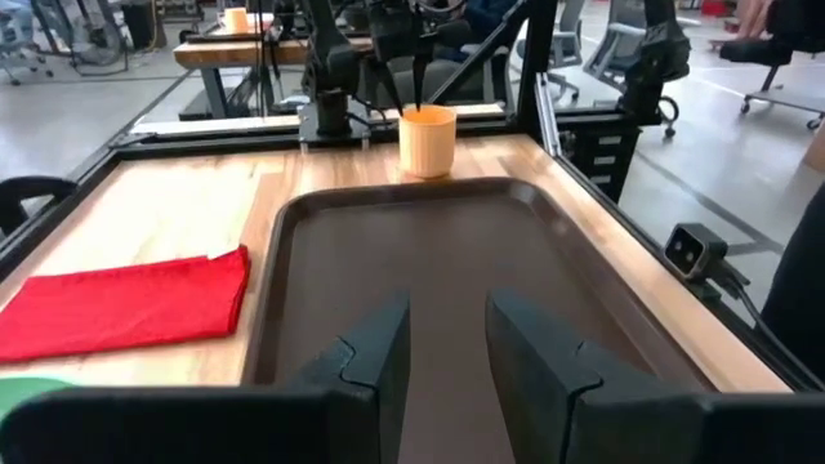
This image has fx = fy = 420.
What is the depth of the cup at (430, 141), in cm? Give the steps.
Physical size ≈ 8.0 cm
Edges: (400, 141), (454, 141)
Apparent size = 454 - 400 = 54 px
Distance from the camera = focal length * physical size / apparent size = 420 * 8.0 / 54 = 62.2 cm
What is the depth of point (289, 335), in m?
0.381
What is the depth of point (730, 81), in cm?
394.3
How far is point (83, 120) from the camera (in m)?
3.048
